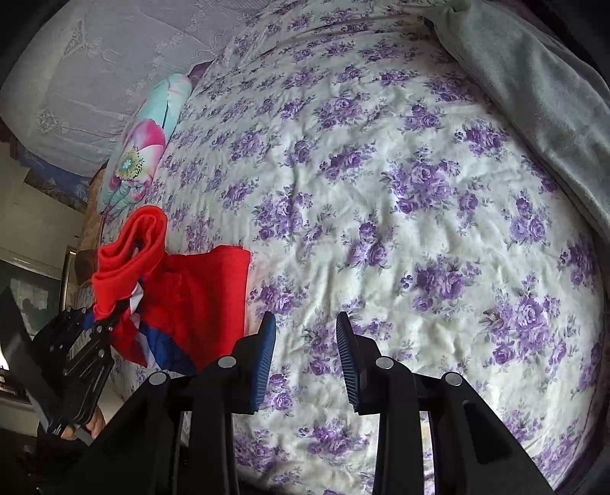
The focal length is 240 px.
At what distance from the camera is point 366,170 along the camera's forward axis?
8.62 inches

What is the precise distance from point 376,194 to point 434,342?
0.456ft

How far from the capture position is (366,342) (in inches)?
3.64

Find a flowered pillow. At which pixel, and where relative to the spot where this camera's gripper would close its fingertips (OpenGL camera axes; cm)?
[137, 152], offset (-42.0, 30.3, -29.8)

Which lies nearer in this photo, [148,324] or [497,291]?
[497,291]

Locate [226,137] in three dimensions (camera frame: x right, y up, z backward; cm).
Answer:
(-14.4, 21.9, -36.5)

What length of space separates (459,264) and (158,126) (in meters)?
0.699

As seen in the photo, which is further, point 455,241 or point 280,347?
point 280,347

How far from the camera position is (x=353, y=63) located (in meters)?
0.270

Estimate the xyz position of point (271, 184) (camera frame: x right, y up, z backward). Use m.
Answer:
(-0.043, 0.092, -0.275)

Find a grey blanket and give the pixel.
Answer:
(534, 95)

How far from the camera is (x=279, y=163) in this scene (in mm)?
278

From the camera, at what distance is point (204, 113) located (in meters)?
0.467

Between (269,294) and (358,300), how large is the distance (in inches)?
3.56

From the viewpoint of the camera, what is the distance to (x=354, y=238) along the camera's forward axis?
0.683ft

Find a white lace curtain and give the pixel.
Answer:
[76,76]

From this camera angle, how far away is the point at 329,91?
0.276m

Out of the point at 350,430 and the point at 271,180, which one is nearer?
the point at 350,430

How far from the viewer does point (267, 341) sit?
0.321ft

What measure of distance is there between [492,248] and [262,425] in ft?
0.886
